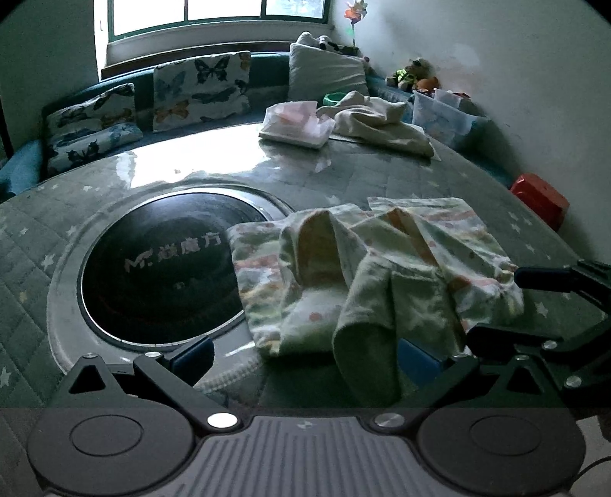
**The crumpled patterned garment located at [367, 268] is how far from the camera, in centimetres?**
20.2 centimetres or so.

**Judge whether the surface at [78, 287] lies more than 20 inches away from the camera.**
No

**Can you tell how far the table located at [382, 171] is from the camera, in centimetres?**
Approximately 45.0 centimetres.

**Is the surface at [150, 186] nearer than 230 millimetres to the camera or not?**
No

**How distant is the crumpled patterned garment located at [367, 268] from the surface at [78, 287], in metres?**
~0.296 metres

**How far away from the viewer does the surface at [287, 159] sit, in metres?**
0.454 metres.

